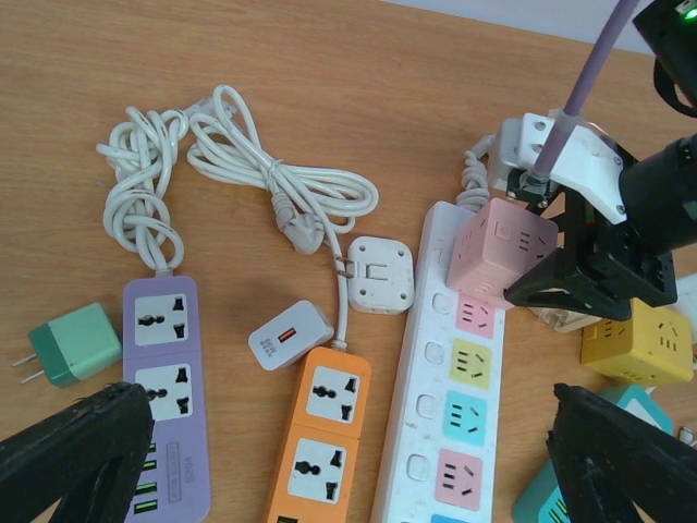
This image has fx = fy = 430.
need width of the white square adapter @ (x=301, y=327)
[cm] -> 3.0
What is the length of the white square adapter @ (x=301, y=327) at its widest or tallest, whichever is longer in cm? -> 5.2
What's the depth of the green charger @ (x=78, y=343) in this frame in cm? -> 27.5
